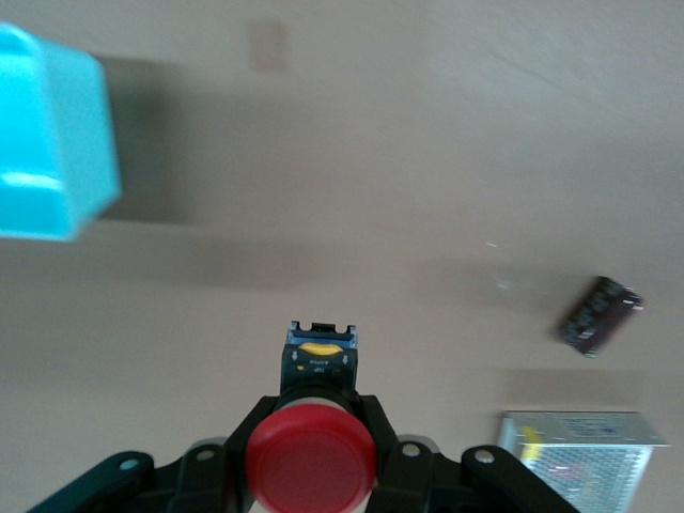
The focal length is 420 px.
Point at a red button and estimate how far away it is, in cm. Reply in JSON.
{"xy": [312, 462], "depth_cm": 11.5}
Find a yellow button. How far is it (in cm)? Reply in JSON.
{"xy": [322, 350], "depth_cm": 15.7}
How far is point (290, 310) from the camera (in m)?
0.338
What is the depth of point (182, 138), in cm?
28.4
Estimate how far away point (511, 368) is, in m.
0.365
